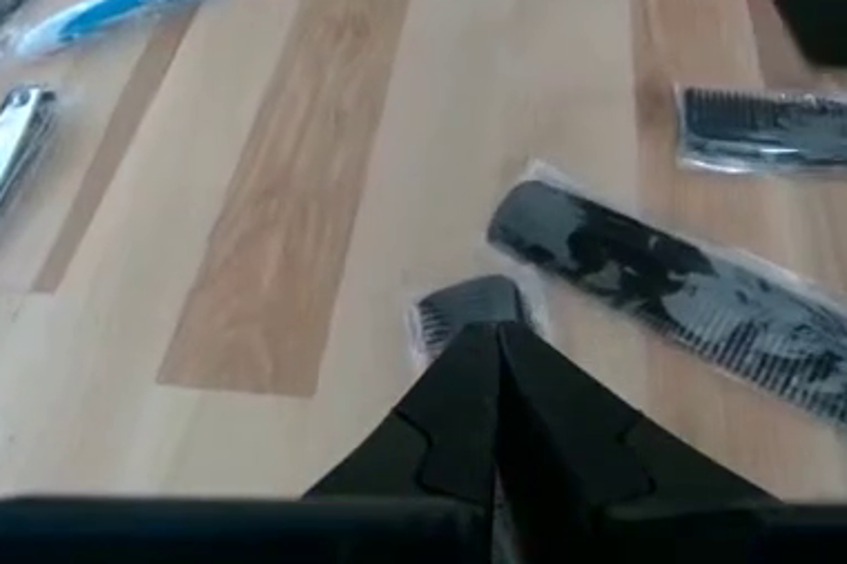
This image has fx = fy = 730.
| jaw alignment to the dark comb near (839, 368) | Right: 9 centimeters / down: 4 centimeters |
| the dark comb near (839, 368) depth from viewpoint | 18 centimeters |
